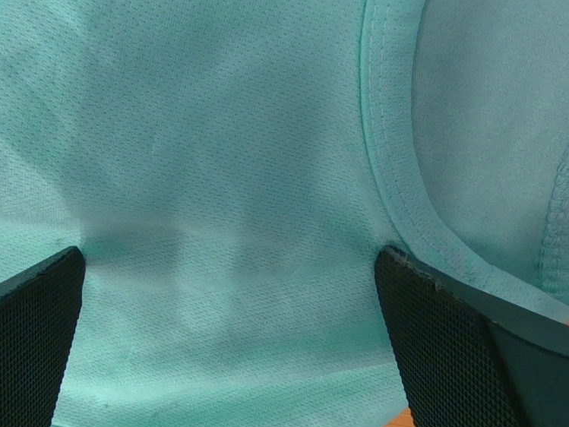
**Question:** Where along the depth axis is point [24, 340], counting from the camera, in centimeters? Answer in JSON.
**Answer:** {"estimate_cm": 10.4}

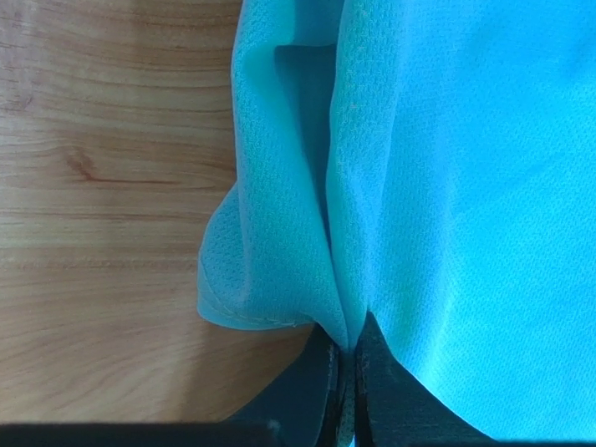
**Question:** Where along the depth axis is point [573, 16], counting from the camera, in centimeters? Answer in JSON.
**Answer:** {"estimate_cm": 15.0}

